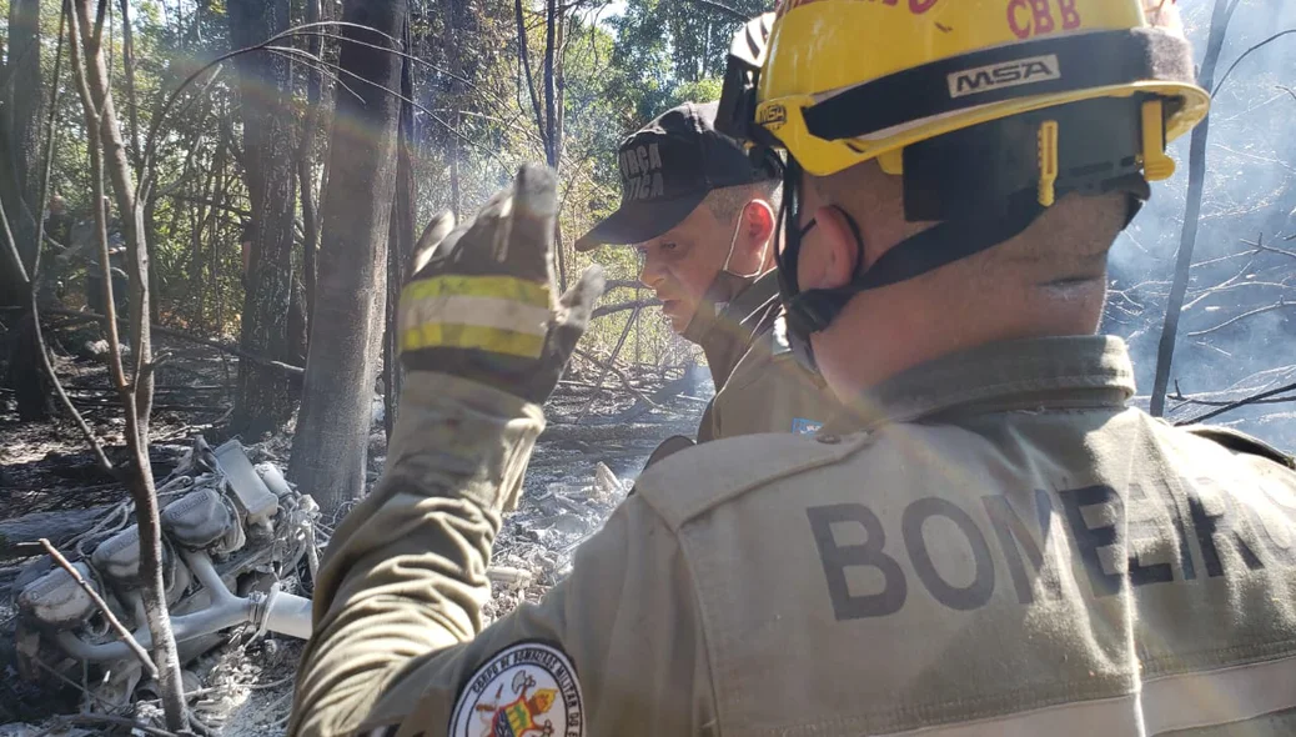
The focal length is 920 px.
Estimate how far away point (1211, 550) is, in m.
0.513
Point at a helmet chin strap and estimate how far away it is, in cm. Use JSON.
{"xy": [892, 261], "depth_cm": 56.4}
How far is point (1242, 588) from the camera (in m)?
0.510
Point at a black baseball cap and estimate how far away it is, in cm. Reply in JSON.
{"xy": [672, 175], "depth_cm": 108.0}
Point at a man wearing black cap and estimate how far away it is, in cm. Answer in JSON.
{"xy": [713, 266], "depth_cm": 108.5}
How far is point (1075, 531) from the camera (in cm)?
49.3
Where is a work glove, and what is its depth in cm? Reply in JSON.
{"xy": [496, 294], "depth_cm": 61.4}
